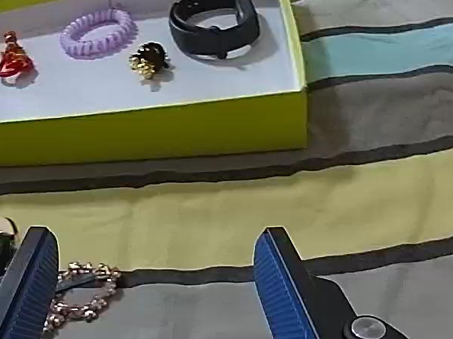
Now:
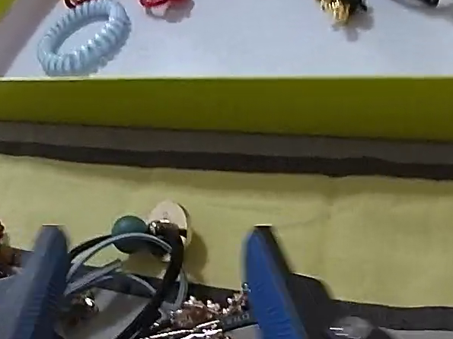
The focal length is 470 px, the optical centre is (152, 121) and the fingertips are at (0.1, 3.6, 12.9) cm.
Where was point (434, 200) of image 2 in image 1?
[214, 195]
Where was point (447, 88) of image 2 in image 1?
[208, 110]
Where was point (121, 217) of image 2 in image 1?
out of view
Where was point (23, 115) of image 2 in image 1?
out of view
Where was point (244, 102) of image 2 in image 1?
[66, 137]
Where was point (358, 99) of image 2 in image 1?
[145, 127]
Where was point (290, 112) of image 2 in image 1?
[99, 142]
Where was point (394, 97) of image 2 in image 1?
[171, 122]
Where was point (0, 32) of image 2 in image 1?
out of view
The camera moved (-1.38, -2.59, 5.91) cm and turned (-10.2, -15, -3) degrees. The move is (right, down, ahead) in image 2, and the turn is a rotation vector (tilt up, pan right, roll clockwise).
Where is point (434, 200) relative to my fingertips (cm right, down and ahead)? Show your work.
In image 1: (214, 195)
Lens distortion: too large to triangulate
Estimated depth ≈ 13.0 cm
Right of the camera ≈ 9.1 cm
Down from the camera ≈ 2.5 cm
From the fingertips = (right, down, depth) - fingertips = (9.1, 2.5, 13.0) - (0.1, 3.6, 12.9) = (9.0, -1.1, 0.1) cm
Between the fingers? no
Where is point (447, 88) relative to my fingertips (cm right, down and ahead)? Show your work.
In image 1: (208, 110)
Lens distortion: too large to triangulate
Estimated depth ≈ 12.0 cm
Right of the camera ≈ 8.8 cm
Down from the camera ≈ -1.0 cm
From the fingertips = (right, down, depth) - fingertips = (8.8, -1.0, 12.0) - (0.1, 3.6, 12.9) = (8.7, -4.6, -0.9) cm
Between the fingers? no
